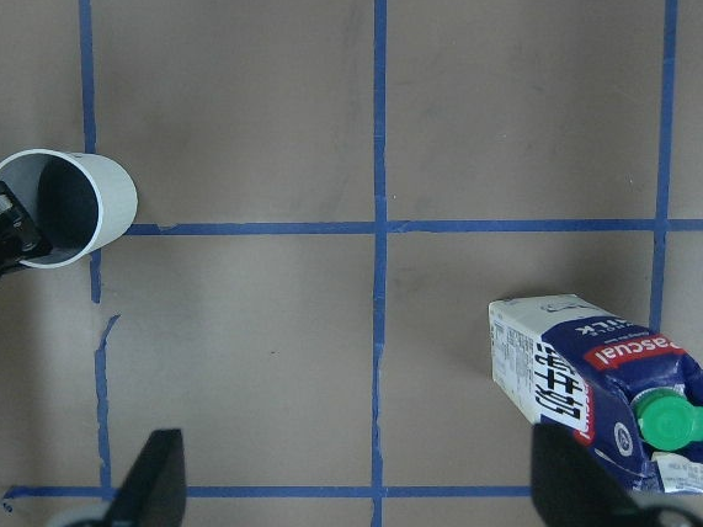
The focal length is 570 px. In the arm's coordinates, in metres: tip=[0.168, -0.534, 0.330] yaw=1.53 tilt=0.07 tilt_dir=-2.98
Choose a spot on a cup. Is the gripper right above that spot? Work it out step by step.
Cup: at (78, 197)
Going straight down, the gripper lands at: (332, 280)
Offset right in the image ≈ -0.215 m
Offset up in the image ≈ 0.077 m
Image right, in the arm's axes = (cos(yaw), sin(yaw)) = (cos(1.53), sin(1.53)) = (0.041, 0.999)
Image up, in the arm's axes = (-sin(yaw), cos(yaw)) = (-0.999, 0.041)
Move = offset right · image right + offset up · image up = -0.215 · (0.041, 0.999) + 0.077 · (-0.999, 0.041) = (-0.086, -0.212) m
Target = tip + move = (0.168, -0.534) + (-0.086, -0.212) = (0.082, -0.746) m
Distance to move = √((-0.086)² + (-0.212)²) = 0.229 m
Lined up (within 0.02 m)? 0.229 ≥ 0.02, so no
